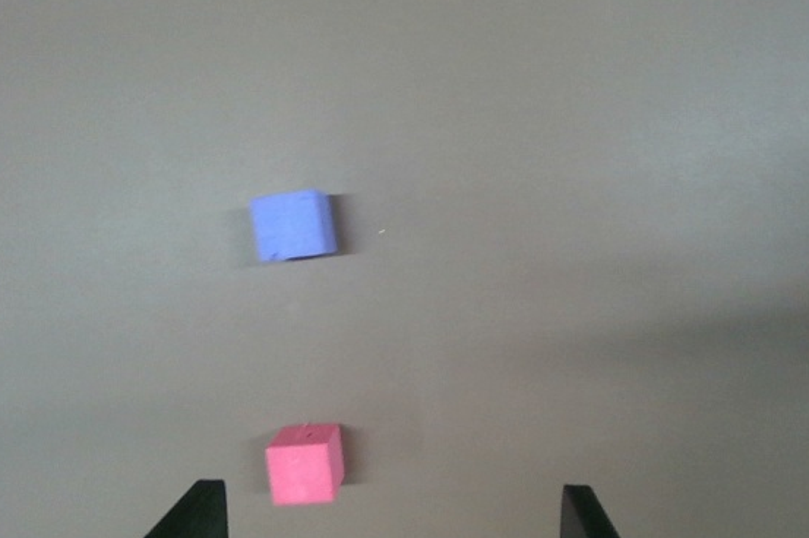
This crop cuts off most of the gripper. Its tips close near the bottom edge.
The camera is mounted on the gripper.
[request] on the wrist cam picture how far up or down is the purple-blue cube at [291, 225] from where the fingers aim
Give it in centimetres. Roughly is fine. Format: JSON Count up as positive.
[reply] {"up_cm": 10}
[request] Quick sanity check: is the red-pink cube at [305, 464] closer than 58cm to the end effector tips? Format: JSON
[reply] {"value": true}
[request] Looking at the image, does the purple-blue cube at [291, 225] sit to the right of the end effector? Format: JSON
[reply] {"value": false}
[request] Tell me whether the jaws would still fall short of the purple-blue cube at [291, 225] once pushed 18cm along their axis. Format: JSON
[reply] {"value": true}
